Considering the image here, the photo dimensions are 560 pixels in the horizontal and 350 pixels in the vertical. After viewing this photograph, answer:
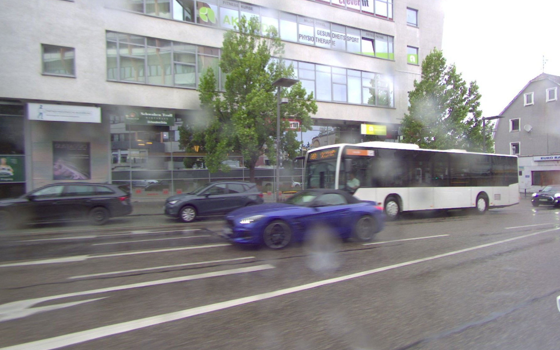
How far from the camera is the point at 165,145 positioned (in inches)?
1028

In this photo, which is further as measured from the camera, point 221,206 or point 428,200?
point 428,200

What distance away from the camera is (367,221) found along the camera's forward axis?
25.8ft

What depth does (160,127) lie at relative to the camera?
71.8 feet

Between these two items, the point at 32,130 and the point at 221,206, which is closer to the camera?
the point at 221,206

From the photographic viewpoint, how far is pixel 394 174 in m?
12.5

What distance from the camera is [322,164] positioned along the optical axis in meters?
12.6

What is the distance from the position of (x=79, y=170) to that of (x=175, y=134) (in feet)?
21.2

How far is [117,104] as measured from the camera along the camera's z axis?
19211 millimetres

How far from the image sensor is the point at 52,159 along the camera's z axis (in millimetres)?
18562

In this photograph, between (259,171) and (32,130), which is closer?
(32,130)

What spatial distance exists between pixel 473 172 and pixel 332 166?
27.0 ft

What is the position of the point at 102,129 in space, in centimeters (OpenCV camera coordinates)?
(-1156, -285, 1975)

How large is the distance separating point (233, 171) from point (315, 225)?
17.1 meters

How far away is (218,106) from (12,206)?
11.0m

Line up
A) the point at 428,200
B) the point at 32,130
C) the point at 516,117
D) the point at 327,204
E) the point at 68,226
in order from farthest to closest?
the point at 516,117, the point at 32,130, the point at 428,200, the point at 68,226, the point at 327,204

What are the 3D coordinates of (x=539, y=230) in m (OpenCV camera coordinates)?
(7.62, 1.58, 9.15)

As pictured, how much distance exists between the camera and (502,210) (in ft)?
49.9

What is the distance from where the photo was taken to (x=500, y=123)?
40457 mm

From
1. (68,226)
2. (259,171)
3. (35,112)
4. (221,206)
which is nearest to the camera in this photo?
(68,226)

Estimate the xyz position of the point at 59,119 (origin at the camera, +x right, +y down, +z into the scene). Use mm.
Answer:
(-13646, -3310, 18748)

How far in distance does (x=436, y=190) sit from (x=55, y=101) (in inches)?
810

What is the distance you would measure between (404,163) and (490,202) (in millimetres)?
4734
